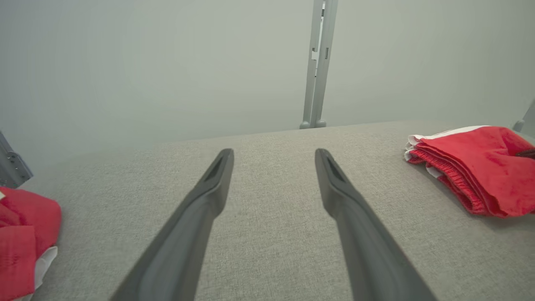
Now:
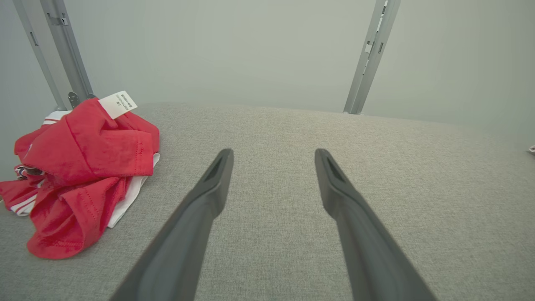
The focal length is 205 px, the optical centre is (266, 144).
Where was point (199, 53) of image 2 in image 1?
[132, 85]
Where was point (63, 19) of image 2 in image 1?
out of view
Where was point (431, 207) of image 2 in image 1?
[409, 245]
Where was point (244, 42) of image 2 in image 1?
[182, 66]
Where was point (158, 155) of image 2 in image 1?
[55, 247]
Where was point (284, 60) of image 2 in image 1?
[229, 79]
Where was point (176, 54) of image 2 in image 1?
[104, 90]
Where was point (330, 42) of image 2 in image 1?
[275, 54]
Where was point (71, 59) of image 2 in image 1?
out of view
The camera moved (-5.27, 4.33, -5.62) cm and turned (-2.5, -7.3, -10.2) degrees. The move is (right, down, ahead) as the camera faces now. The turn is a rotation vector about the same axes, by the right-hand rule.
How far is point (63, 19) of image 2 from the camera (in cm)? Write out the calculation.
Match in image 1: out of view, so can't triangulate
Depth ~ 59.3 cm
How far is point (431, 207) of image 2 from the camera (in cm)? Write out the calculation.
Match in image 1: (409, 245)
Lens distortion: small
Without the rotation = (409, 245) rotated by (2.5, 7.3, 10.2) degrees = (426, 271)
Shift in y = 271 - 207 = 64 px
Pixels from centre = 271 - 144 = 127 px
Depth = (focal length * move down - pixels from centre * move ahead) / shift = (205 * 4.33 - 127 * (-5.62)) / 64 = (887.65 - (-713.74)) / 64 = 1601.39 / 64 = 25.0 cm
